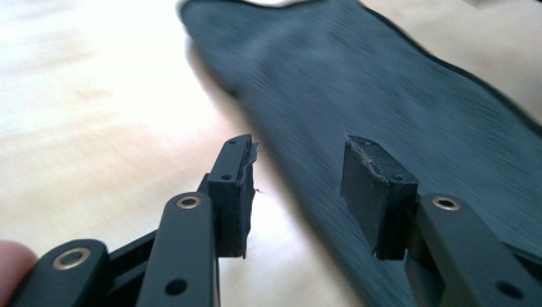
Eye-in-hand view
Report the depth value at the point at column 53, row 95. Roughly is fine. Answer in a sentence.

Relative to the camera, the point at column 53, row 95 sits at a depth of 0.18 meters.

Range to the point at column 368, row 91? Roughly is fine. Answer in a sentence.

Measured from the camera, the point at column 368, row 91 is 0.21 meters away.

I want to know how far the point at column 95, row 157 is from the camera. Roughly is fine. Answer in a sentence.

The estimated depth of the point at column 95, row 157 from the camera is 0.15 meters.

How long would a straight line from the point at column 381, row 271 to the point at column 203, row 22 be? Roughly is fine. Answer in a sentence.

The real-world distance between the point at column 381, row 271 and the point at column 203, row 22 is approximately 0.22 meters.

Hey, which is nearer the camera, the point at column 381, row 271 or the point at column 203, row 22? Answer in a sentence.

Between the point at column 381, row 271 and the point at column 203, row 22, the one closer to the camera is the point at column 381, row 271.

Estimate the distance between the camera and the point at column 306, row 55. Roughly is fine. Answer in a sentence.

The depth of the point at column 306, row 55 is 0.22 meters.

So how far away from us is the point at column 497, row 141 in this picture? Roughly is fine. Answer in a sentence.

In camera coordinates, the point at column 497, row 141 has a depth of 0.19 meters.

